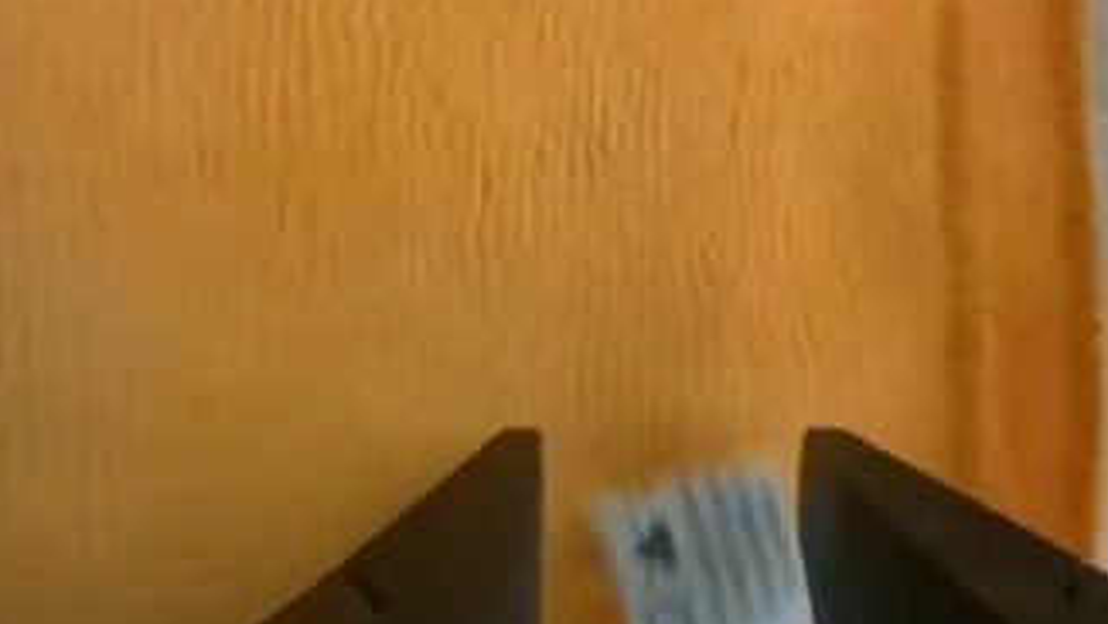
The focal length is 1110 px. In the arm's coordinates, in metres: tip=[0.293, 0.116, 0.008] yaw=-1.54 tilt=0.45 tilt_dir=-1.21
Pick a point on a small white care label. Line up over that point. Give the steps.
Small white care label: pixel (700, 574)
Where the gripper would land: (585, 406)
Error right in the picture ≈ 0.005 m
Error up in the picture ≈ -0.013 m
Picture right, in the arm's axes = (cos(yaw), sin(yaw)) = (cos(-1.54), sin(-1.54)) = (0.031, -1.000)
Picture up, in the arm's axes = (-sin(yaw), cos(yaw)) = (1.000, 0.031)
Move = error right · picture right + error up · picture up = 0.005 · (0.031, -1.000) + (-0.013) · (1.000, 0.031) = (-0.013, -0.005) m
New position = tip + move = (0.293, 0.116) + (-0.013, -0.005) = (0.280, 0.111) m
Length of the move = √((-0.013)² + (-0.005)²) = 0.014 m
Already lined up (within 0.02 m)? 0.014 < 0.02, so yes
